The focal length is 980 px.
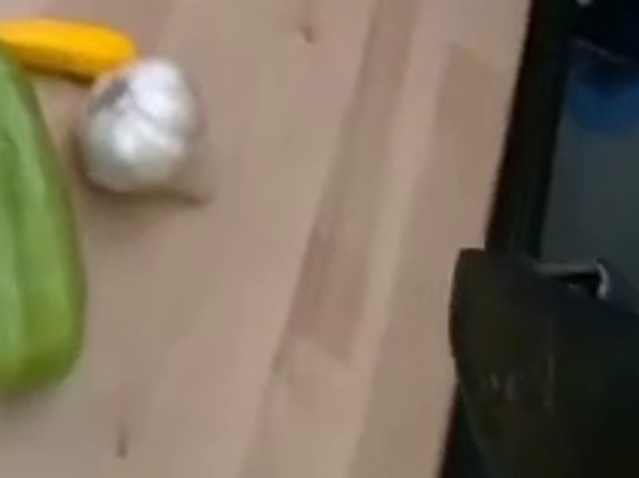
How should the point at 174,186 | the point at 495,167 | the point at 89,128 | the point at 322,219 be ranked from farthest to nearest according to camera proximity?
the point at 495,167 > the point at 322,219 > the point at 174,186 > the point at 89,128

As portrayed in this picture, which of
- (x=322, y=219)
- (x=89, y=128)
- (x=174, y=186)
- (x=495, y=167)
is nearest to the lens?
(x=89, y=128)

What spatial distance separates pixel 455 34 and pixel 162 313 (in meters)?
0.234

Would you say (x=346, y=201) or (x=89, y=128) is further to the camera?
(x=346, y=201)

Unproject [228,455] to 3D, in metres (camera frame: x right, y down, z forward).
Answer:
(-0.035, 0.079, 0.373)

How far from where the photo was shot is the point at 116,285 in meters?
0.354

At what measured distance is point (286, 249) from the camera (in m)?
0.411

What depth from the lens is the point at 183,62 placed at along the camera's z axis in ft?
1.294

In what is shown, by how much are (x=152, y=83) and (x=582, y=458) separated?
0.271 meters

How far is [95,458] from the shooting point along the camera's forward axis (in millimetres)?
336

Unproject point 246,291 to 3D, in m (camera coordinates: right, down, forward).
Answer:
(-0.030, 0.021, 0.393)

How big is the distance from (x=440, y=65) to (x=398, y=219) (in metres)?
0.091

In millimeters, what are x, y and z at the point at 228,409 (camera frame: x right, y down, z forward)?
(-35, 64, 377)

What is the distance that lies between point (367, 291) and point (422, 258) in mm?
39

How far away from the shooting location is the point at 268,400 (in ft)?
1.278

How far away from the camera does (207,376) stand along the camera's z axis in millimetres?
373

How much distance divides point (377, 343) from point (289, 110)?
10.5 centimetres

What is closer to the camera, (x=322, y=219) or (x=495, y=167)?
(x=322, y=219)

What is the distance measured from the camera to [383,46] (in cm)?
47.6

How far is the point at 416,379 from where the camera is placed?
44.5cm

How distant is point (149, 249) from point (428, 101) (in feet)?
0.595

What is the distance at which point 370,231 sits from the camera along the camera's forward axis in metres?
0.446
